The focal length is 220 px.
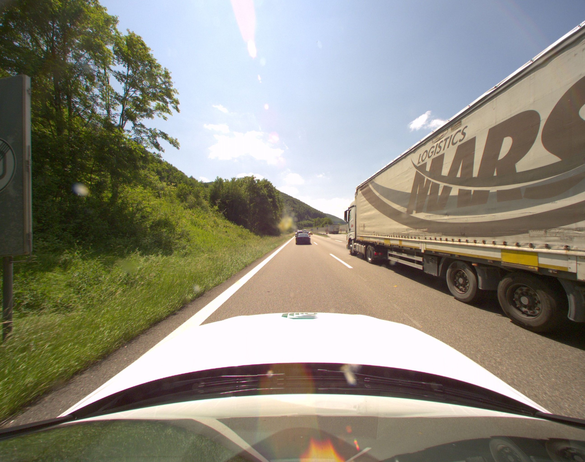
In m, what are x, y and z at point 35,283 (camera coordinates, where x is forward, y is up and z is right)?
(5.02, -1.22, -6.00)

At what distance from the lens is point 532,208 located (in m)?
3.20

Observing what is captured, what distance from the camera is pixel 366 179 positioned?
10.8 meters

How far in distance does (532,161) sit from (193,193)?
4244 cm

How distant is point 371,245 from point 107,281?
10056mm

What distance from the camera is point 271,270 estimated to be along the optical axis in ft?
29.6

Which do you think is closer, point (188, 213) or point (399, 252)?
point (399, 252)

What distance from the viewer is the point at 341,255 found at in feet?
47.1

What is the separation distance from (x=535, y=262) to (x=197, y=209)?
37345mm

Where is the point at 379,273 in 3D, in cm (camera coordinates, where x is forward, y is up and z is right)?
(797, -156, 301)

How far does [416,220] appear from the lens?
6296 millimetres

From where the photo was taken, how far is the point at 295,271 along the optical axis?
334 inches

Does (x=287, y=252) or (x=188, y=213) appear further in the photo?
(x=188, y=213)

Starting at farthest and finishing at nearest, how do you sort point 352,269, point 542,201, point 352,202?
1. point 352,202
2. point 352,269
3. point 542,201

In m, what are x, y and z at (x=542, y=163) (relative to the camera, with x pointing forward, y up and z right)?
(3.04, 0.90, 3.41)

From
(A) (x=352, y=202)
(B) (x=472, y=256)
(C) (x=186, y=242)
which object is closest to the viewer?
(B) (x=472, y=256)

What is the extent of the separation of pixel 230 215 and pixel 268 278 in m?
46.3

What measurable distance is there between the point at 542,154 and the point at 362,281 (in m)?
4.64

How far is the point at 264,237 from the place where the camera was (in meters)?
38.0

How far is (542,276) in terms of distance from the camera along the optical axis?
10.2 ft

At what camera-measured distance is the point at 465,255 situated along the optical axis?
454 centimetres

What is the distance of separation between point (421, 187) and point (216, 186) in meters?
46.4

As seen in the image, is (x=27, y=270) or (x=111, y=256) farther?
(x=111, y=256)
